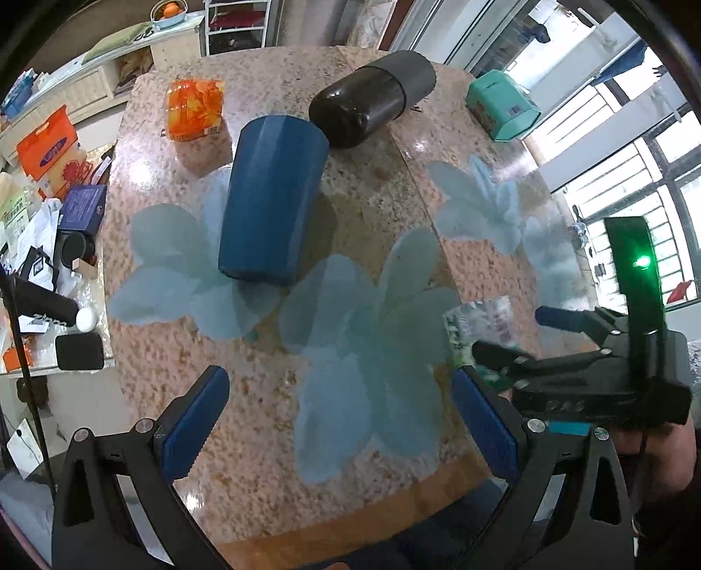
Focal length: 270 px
What's the depth to pixel (217, 368)? I need it in millimeters. Leave out the unit.
104
Pixel (443, 501) vs pixel (271, 512), which is nearer the lens?
pixel (271, 512)
What's the camera depth reading for pixel (457, 89)? I need it in millimeters. Leave out the unit.
363
Find the distance between pixel (346, 225) and the camera. I need it in millimeters. Leave out the unit.
239
Estimate how far pixel (437, 473) lies from pixel (271, 512) in the physical scene. I need it in millimeters. Leave out the unit.
162
